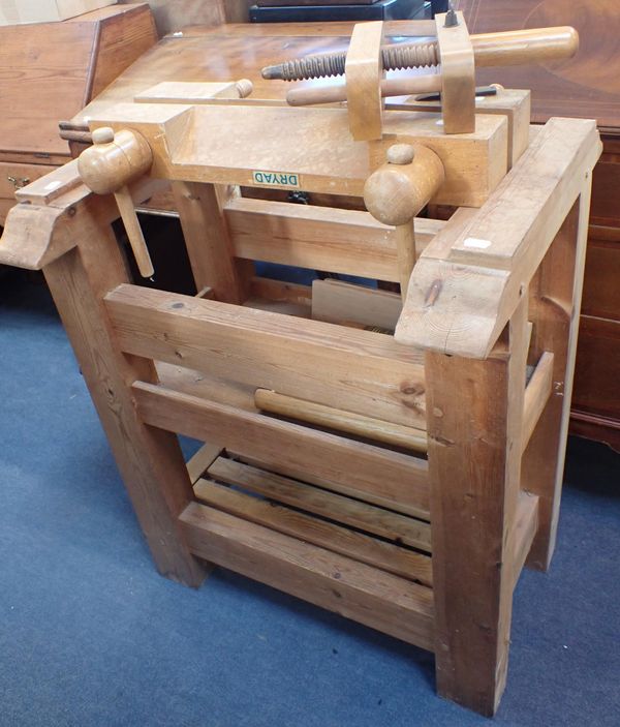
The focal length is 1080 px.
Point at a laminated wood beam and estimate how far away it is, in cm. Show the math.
Location: (293, 144)
Edge pixels: (92, 128), (504, 162)
Span in pixels = √((504 - 92)² + (162 - 128)²) = 413 px
True span ≈ 64.5 cm
Distance = focal length × true span / span in pixels = 1080 × 64.5 / 413 = 168.7 cm
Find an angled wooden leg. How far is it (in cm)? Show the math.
Location: (475, 512)
Edge pixels: (469, 707), (522, 301)
Span in pixels = √((522 - 469)² + (707 - 301)²) = 409 px
True span ≈ 66.1 cm
Distance = focal length × true span / span in pixels = 1080 × 66.1 / 409 = 174.5 cm
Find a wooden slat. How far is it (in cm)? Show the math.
Location: (273, 351)
Edge pixels: (109, 310), (422, 391)
Span in pixels = √((422 - 109)² + (391 - 310)²) = 323 px
True span ≈ 52.7 cm
Distance = focal length × true span / span in pixels = 1080 × 52.7 / 323 = 176.2 cm
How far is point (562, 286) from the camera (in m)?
1.94
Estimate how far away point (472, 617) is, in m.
1.92
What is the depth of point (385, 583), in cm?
207.6
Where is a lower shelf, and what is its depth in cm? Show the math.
Location: (315, 546)
Edge pixels: (195, 490), (431, 598)
Span in pixels = √((431 - 195)² + (598 - 490)²) = 260 px
True span ≈ 53.4 cm
Distance = focal length × true span / span in pixels = 1080 × 53.4 / 260 = 221.8 cm
